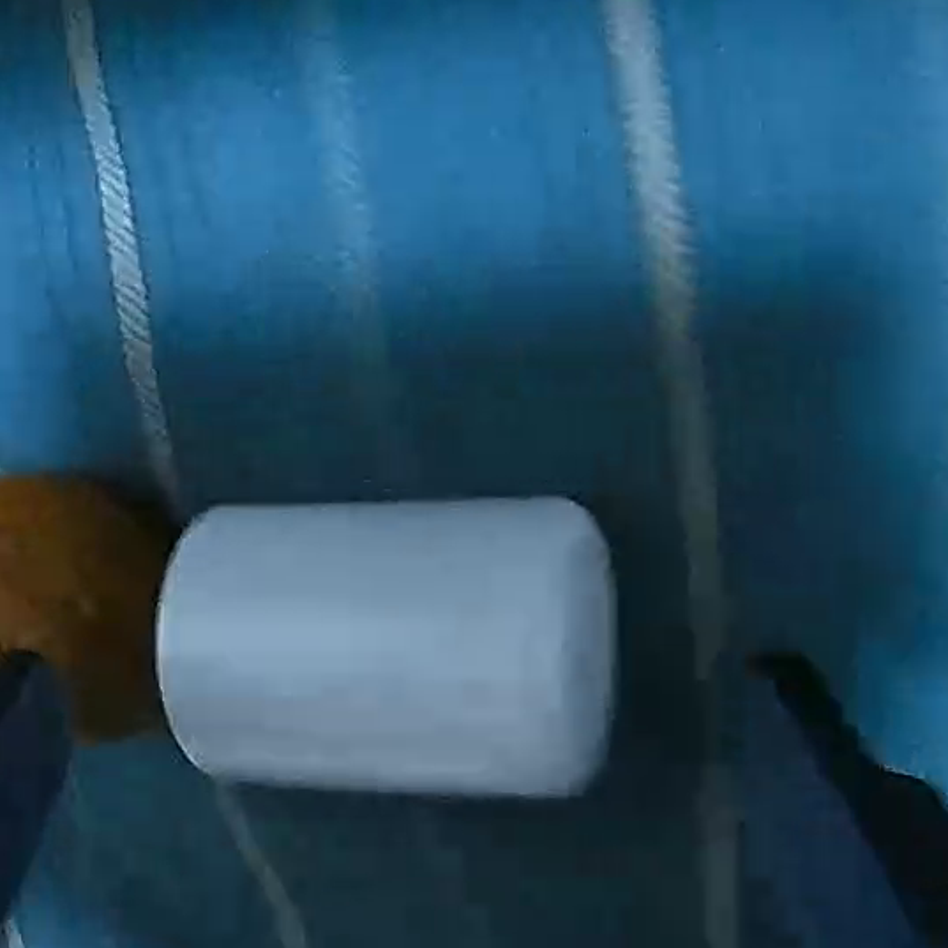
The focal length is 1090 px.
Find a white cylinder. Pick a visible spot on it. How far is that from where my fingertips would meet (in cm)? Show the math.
Where the fingertips would meet: pixel (405, 678), depth ≈ 12.9 cm
White cylinder: pixel (332, 645), depth ≈ 10.3 cm
Forward = object depth − fingertip depth = 10.3 − 12.9 = -2.6 cm
Right of the fingertips ≈ -0.7 cm
Down from the fingertips ≈ -1.1 cm
Distance = √(forward² + right² + down²) = √((-2.6)² + (-0.7)² + (-1.1)²) = 2.9 cm
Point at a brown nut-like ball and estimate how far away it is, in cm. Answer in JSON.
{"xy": [48, 565], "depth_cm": 12.3}
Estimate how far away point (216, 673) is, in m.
0.11
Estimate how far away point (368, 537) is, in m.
0.11
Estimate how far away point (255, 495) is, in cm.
12.8
